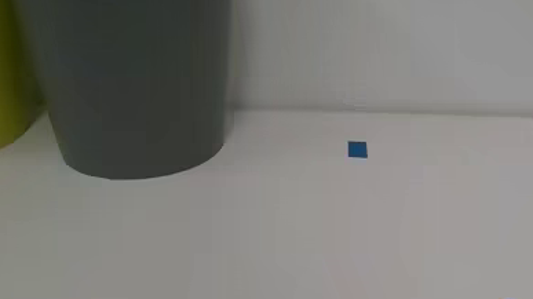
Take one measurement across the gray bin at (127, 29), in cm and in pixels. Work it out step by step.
Actual span ~ 16.7 cm
Edge pixels: (24, 34), (228, 37)
Span in the image = sqrt((228 - 24)**2 + (37 - 34)**2) = 204 px
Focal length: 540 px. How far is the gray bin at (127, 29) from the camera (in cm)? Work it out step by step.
Distance from the camera = focal length * actual span / span in the image = 540 * 16.7 / 204 = 44.2 cm
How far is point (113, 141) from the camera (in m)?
0.456
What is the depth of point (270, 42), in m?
0.604
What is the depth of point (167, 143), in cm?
47.0
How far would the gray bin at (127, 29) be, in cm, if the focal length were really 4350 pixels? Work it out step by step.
Distance from the camera = focal length * actual span / span in the image = 4350 * 16.7 / 204 = 356.1 cm
